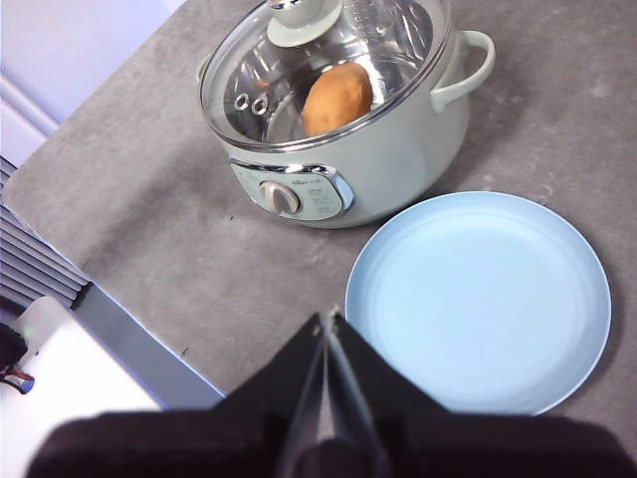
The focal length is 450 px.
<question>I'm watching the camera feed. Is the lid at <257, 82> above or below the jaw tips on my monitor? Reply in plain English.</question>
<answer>The lid at <257, 82> appears above the jaw tips in the image.</answer>
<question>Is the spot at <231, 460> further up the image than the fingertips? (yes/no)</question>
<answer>No.</answer>
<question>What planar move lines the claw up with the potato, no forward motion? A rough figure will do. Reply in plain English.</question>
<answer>Move 1 cm right and 4 cm up.</answer>
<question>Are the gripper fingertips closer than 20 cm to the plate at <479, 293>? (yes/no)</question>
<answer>No</answer>
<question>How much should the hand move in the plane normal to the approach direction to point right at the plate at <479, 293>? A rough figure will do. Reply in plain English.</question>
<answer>The gripper should go 13 cm right and 11 cm down.</answer>
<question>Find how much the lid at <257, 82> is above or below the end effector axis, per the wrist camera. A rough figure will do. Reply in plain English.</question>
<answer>Just 5 cm up.</answer>
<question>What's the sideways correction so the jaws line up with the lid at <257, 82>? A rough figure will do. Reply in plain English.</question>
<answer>Looks like 7 cm left.</answer>
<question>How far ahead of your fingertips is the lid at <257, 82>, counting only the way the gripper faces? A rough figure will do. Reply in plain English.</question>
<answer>Approximately 38 cm.</answer>
